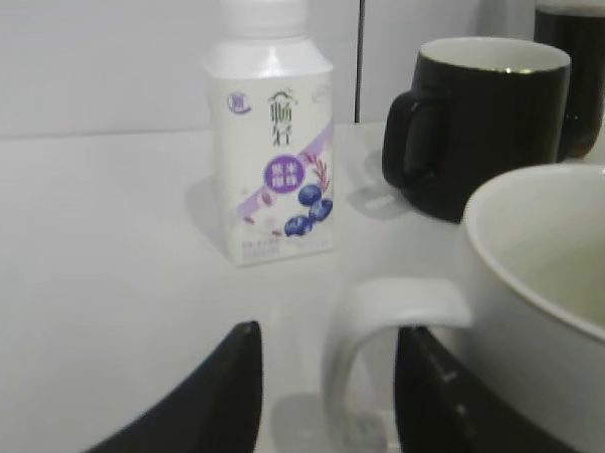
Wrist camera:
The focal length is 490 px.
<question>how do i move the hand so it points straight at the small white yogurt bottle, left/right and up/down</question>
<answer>Left: 2.2 cm and up: 2.8 cm</answer>
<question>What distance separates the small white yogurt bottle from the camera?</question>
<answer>Roughly 21.8 cm</answer>
